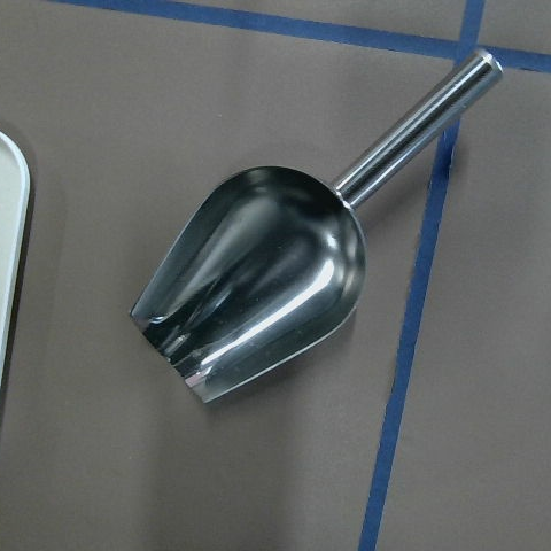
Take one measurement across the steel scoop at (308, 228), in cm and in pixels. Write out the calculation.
Physical size ≈ 21.9 cm
Edges: (165, 357), (496, 61)
Apparent size = √((496 − 165)² + (357 − 61)²) = 444 px
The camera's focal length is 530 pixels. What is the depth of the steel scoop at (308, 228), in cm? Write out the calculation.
Distance from the camera = focal length × physical size / apparent size = 530 × 21.9 / 444 = 26.1 cm
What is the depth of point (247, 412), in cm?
30.5
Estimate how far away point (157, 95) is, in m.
0.294
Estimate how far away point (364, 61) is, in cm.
28.4
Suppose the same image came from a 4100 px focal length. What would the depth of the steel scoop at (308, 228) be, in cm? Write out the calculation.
Distance from the camera = focal length × physical size / apparent size = 4100 × 21.9 / 444 = 202.2 cm
